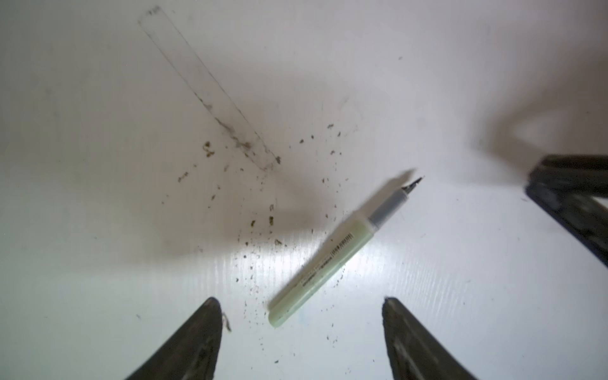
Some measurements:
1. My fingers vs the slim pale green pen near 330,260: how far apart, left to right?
Close to 0.017 m right.
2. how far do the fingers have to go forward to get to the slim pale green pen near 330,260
About 0.038 m.
